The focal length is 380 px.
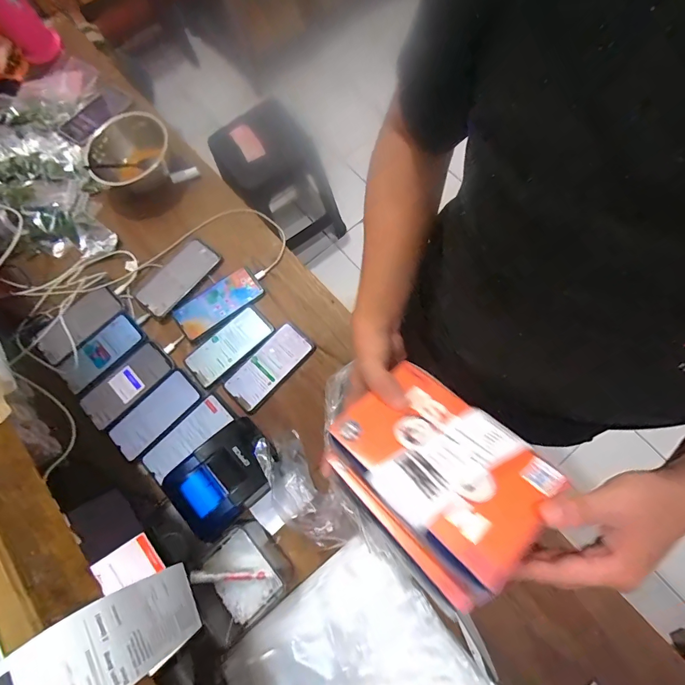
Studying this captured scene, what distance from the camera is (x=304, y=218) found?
1678mm

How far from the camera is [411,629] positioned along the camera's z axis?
536 millimetres

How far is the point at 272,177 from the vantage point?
4.223 ft

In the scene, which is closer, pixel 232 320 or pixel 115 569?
pixel 115 569

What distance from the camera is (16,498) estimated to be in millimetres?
282

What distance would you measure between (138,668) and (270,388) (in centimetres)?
43.7

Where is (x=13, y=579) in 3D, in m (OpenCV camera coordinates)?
(-0.209, 0.151, 0.243)

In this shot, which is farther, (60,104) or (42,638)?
(60,104)

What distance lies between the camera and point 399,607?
54.5 centimetres

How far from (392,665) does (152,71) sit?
1905 mm

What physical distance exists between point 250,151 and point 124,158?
1.449ft

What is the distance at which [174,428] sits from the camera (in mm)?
658

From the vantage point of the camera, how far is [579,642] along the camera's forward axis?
1.796 ft

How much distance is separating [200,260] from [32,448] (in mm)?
427

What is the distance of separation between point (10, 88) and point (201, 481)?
41.85 inches

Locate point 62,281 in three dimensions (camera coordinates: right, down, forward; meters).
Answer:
(-0.513, -0.113, 0.700)

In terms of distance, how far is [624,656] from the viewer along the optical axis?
52.8 cm

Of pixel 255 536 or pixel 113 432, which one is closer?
pixel 255 536

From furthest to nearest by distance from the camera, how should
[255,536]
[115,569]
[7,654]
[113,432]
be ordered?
1. [113,432]
2. [255,536]
3. [115,569]
4. [7,654]

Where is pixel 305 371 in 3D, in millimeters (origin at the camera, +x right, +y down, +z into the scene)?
(-65, 51, 674)

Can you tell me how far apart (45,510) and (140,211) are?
2.153 ft

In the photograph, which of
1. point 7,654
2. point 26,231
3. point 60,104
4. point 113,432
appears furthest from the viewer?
point 60,104

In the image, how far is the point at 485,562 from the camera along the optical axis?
27.4 centimetres
